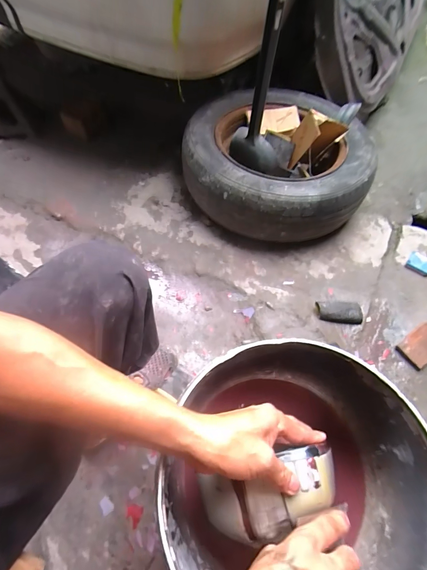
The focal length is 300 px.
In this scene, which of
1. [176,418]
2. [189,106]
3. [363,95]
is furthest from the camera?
[363,95]

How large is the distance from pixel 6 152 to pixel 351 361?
124.1 centimetres

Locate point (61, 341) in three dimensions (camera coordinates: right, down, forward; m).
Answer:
(-0.146, 0.054, 0.287)

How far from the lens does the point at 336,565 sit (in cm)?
26.5

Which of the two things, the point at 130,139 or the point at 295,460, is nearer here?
the point at 295,460

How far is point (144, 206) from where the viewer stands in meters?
0.99

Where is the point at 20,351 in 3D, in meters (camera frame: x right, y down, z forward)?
(-0.167, 0.058, 0.261)

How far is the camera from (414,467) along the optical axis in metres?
0.36

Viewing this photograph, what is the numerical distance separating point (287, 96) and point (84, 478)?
122.2cm

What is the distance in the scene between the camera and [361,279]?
0.86 meters

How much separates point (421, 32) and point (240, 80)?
1.43 metres

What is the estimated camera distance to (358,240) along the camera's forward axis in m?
0.92

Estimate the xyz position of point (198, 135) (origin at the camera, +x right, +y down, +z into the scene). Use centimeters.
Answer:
(-4.5, -43.5, 86.7)

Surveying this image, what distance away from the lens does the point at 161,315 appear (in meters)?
0.81

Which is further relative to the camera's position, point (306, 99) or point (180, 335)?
point (306, 99)

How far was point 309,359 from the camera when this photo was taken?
16.33 inches

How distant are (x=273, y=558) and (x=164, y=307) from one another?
60.9 cm

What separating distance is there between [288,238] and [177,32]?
23.38 inches

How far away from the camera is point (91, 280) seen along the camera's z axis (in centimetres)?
31.5

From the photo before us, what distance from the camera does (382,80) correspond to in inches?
46.51

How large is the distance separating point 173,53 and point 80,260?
0.75 meters

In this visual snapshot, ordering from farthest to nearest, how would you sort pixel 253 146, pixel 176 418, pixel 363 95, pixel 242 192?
pixel 363 95 > pixel 253 146 > pixel 242 192 > pixel 176 418

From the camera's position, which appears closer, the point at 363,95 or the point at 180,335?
the point at 180,335
